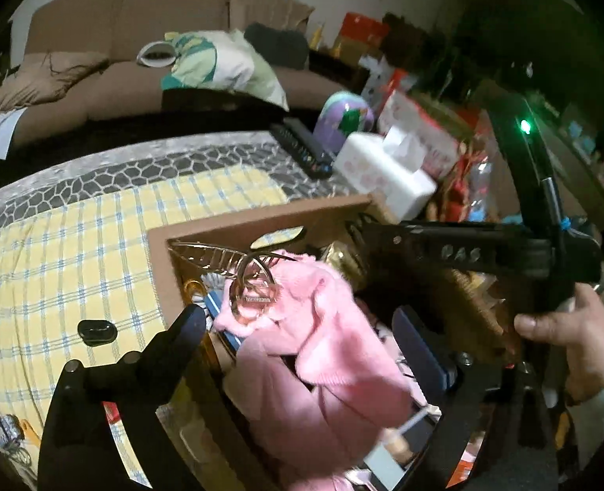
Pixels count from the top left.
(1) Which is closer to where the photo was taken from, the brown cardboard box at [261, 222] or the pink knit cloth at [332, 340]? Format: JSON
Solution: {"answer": "pink knit cloth"}
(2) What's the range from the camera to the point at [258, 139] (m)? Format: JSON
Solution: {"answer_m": 0.451}
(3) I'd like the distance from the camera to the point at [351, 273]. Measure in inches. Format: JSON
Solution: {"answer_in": 9.0}
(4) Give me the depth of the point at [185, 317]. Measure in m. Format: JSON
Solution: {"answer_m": 0.089}
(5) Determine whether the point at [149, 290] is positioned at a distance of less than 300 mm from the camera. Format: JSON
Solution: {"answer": true}
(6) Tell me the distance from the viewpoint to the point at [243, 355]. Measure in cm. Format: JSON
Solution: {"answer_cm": 13.0}
